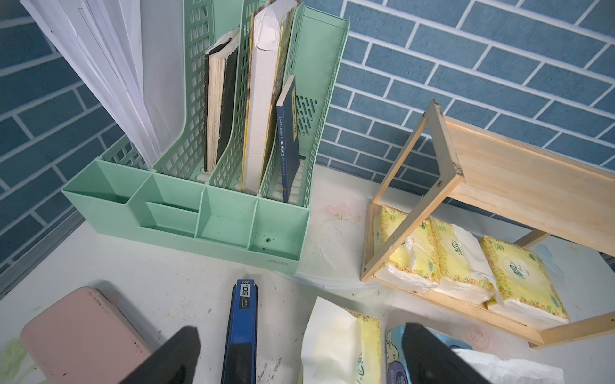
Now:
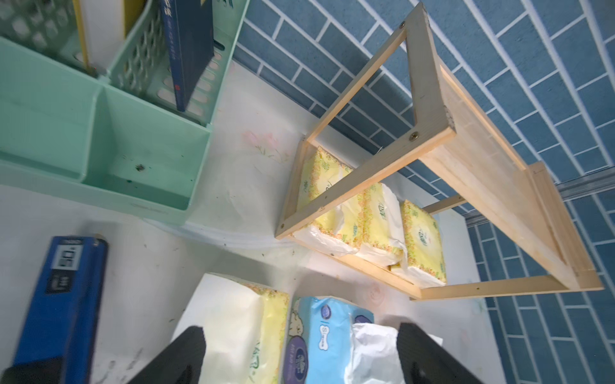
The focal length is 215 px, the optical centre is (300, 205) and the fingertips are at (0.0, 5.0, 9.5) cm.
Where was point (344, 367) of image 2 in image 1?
out of view
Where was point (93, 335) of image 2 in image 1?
[256, 341]
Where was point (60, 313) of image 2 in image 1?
[247, 319]
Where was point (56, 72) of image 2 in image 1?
[241, 196]
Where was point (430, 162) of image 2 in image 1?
[457, 196]
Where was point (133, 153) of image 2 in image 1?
[264, 232]
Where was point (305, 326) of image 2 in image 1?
[399, 350]
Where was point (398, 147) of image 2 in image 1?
[432, 192]
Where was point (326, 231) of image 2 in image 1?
[402, 268]
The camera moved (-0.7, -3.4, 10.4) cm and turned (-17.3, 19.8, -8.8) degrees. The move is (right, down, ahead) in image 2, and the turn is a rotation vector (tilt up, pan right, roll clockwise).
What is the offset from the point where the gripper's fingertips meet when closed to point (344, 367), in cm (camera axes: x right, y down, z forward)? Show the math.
Match in image 1: out of view, so can't triangulate
Depth ≈ 23.0 cm
Right of the camera ≈ 4.8 cm
Down from the camera ≈ 16.1 cm
From the fingertips = (right, down, depth) − fingertips = (4.8, 16.1, 23.0) − (0.0, 5.0, 9.5) = (4.8, 11.1, 13.5) cm
Is that point where the fingertips would close? no
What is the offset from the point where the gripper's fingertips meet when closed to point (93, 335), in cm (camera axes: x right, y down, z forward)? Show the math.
Match in image 1: (256, 341)
Lens distortion: small
With the camera's turn undone = (256, 341) rotated by (17.3, -19.8, 8.8) degrees = (164, 262)
Shift in y = 262 − 335 = -73 px
Pixels from centre = 262 − 205 = 57 px
Depth = (focal length × move down − pixels from centre × move ahead) / shift = (215 × (-3.4) − 57 × 10.4) / (-73) = (-731 − 592.8) / (-73) = -1323.8 / (-73) = 18.1 cm
Right of the camera ≈ -17.5 cm
Down from the camera ≈ 10.2 cm
From the fingertips = (right, down, depth) − fingertips = (-17.5, 10.2, 18.1) − (0.0, 5.0, 9.5) = (-17.5, 5.2, 8.6) cm
Is that point where the fingertips would close? no
